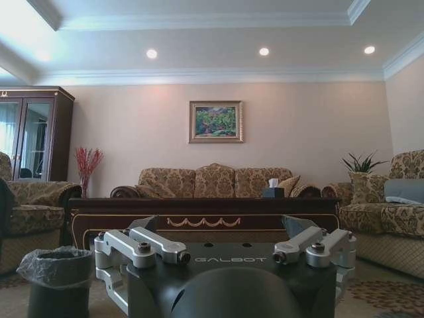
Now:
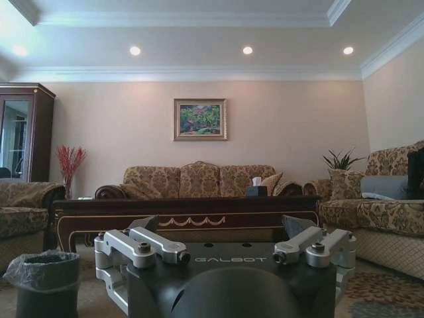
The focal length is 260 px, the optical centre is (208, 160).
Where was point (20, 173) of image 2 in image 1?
[40, 174]
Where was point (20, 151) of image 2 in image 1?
[41, 152]
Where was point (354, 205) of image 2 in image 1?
[377, 208]
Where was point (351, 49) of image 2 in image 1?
[372, 48]
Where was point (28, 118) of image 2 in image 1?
[49, 120]
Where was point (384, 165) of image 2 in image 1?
[410, 168]
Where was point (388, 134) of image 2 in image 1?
[413, 136]
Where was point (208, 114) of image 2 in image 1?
[223, 116]
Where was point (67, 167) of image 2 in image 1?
[84, 168]
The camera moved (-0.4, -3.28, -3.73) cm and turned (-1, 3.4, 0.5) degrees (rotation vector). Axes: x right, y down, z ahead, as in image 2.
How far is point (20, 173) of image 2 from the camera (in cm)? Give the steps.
In image 1: (40, 174)
Lens distortion: small
Corrected for the turn = (40, 174) rotated by (1, -3.4, -0.5) degrees = (18, 172)
Disparity in x = 18 − 20 = -2 px, too small to triangulate
Depth by eye ≈ 333.8 cm
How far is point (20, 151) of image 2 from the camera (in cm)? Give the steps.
In image 1: (41, 152)
Lens distortion: small
Corrected for the turn = (41, 152) rotated by (1, -3.4, -0.5) degrees = (18, 149)
Disparity in x = 18 − 20 = -2 px, too small to triangulate
Depth by eye ≈ 337.3 cm
